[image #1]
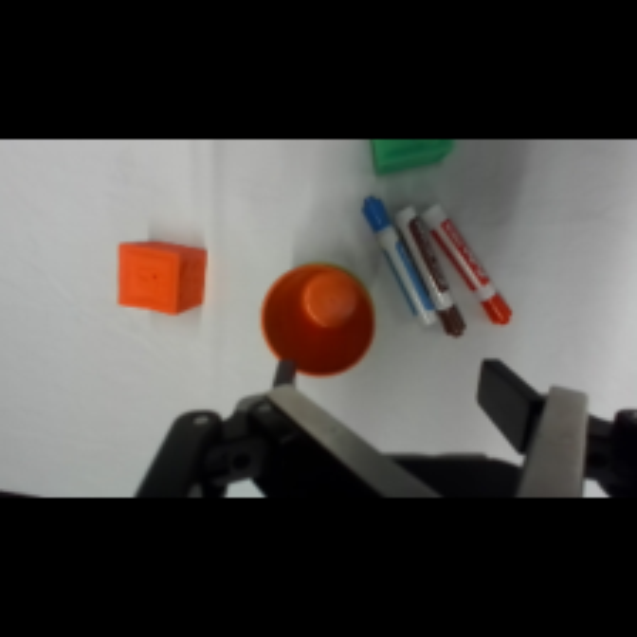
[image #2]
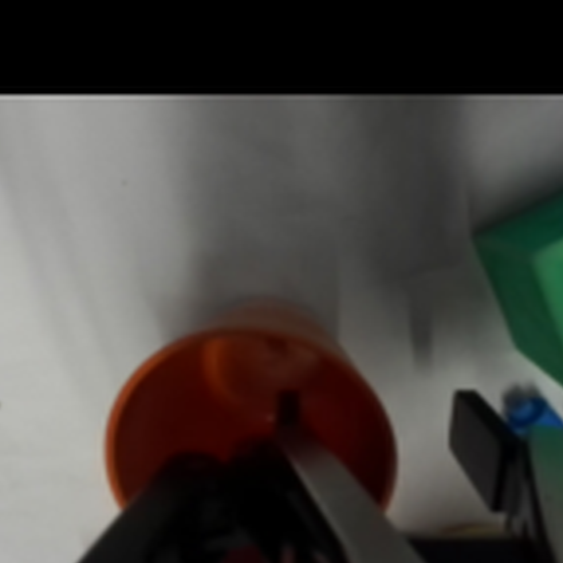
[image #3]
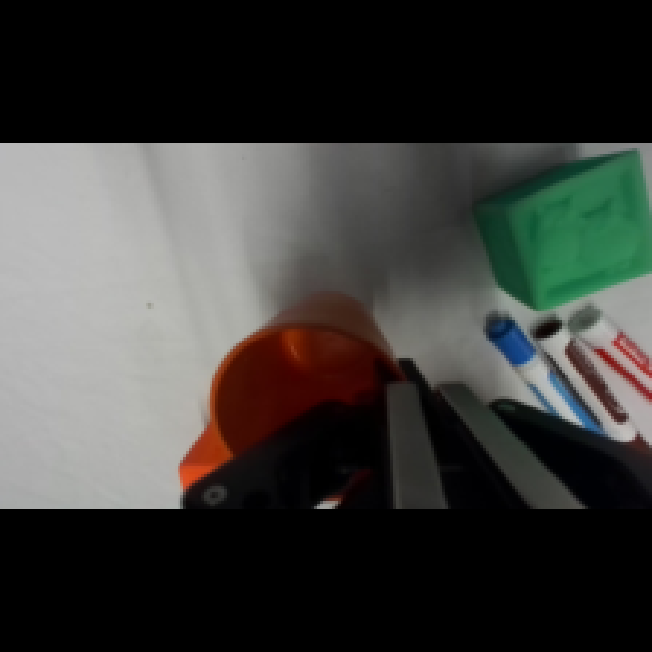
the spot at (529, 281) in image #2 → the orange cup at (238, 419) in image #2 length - 12.4 centimetres
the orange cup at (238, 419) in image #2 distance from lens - 20.1 centimetres
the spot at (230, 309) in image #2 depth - 20.0 centimetres
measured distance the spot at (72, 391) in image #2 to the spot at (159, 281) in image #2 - 6.6 centimetres
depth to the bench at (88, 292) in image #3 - 24.4 centimetres
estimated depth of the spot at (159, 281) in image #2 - 19.9 centimetres
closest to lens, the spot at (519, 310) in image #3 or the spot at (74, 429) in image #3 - The spot at (519, 310) in image #3
